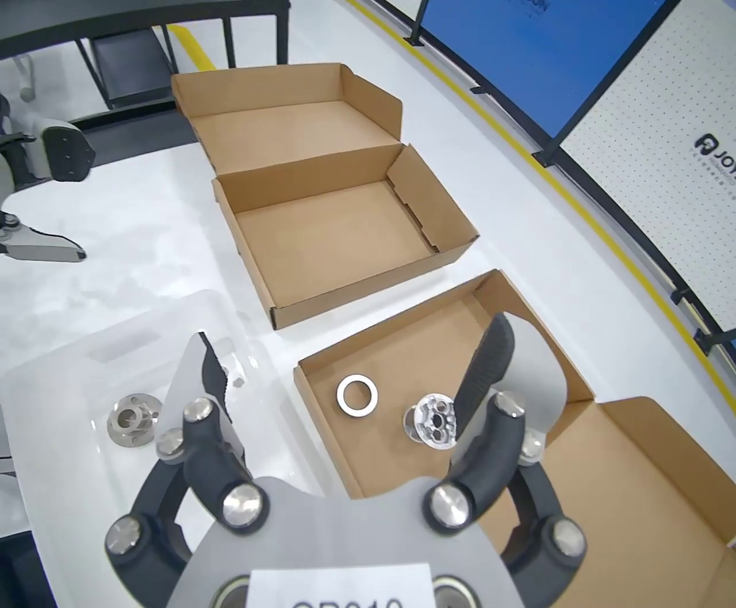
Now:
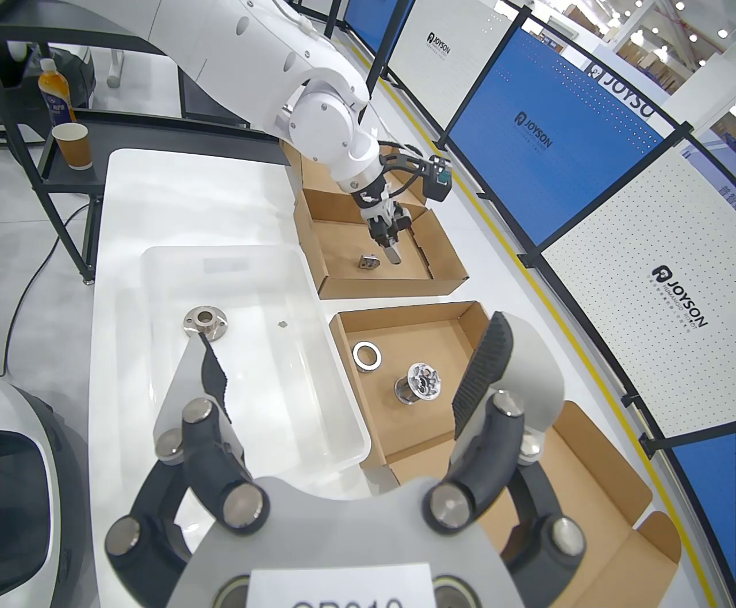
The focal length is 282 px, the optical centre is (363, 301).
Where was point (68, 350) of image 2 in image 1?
hidden
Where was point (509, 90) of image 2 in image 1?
out of view
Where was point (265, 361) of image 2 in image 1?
hidden
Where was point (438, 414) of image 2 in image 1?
hidden
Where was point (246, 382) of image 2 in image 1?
hidden
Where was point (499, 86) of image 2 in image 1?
out of view
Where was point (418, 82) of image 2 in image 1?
out of view
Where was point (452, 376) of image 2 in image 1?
hidden
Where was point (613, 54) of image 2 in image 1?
out of view
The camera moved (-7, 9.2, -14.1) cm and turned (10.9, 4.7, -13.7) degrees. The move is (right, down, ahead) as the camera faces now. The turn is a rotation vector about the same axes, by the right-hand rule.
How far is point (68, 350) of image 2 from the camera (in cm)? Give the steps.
In image 1: hidden, so can't triangulate
Depth by eye ≈ 80.2 cm
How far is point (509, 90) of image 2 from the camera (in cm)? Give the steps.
In image 1: out of view, so can't triangulate
Depth by eye ≈ 102.0 cm
